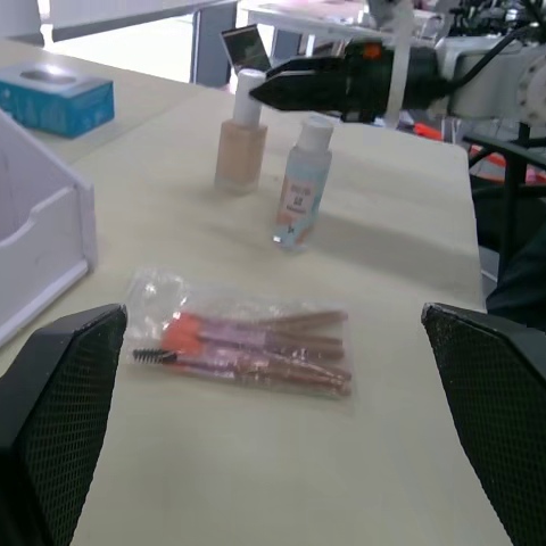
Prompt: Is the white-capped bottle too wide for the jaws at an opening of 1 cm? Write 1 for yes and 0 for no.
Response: 1

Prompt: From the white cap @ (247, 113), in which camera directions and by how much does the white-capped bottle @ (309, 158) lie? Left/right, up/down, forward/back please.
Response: Right 4.3 cm, then down 5.7 cm, then back 6.6 cm

